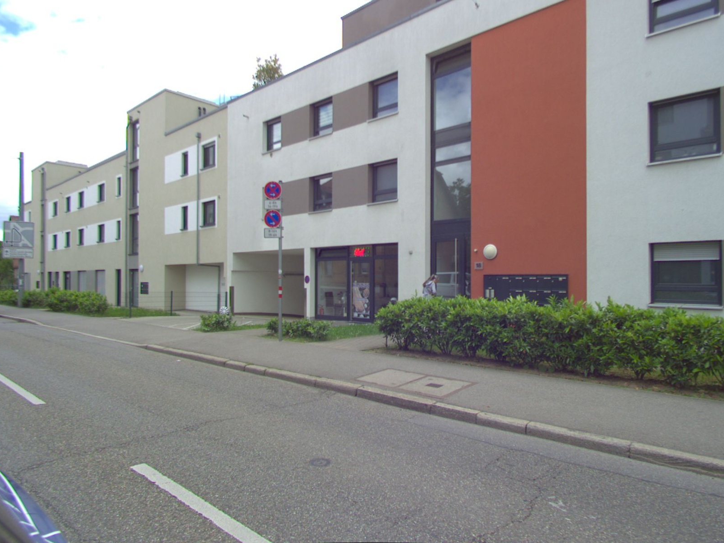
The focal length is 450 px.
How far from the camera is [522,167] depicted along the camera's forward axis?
38.4 feet

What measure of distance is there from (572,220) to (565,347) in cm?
528

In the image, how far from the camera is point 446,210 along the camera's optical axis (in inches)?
580

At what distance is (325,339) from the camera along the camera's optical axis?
35.7 feet

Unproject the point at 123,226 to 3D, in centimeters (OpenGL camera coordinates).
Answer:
(-1556, 290, -2992)

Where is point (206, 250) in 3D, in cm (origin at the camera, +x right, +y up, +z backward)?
(-771, 102, -2265)

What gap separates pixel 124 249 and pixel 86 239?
297 inches

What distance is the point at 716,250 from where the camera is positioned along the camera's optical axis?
911 centimetres

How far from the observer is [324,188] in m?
19.3

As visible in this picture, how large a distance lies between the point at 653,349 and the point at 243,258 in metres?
18.0

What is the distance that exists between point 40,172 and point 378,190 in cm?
4313

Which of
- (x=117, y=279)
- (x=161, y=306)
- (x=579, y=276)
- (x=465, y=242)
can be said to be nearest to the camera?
(x=579, y=276)

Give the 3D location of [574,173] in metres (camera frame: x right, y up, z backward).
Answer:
(5.16, 2.30, -10.79)

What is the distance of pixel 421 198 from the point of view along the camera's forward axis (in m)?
13.8

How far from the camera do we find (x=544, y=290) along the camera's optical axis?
441 inches

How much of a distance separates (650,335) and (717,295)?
4758 mm

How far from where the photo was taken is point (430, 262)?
45.7ft

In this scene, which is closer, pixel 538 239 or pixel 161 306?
pixel 538 239

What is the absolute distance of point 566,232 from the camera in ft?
35.9

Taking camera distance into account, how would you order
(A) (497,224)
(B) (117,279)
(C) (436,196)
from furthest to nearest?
1. (B) (117,279)
2. (C) (436,196)
3. (A) (497,224)

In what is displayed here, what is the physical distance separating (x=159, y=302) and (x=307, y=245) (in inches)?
523

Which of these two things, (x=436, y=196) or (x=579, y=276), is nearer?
(x=579, y=276)

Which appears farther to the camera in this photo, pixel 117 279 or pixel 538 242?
pixel 117 279
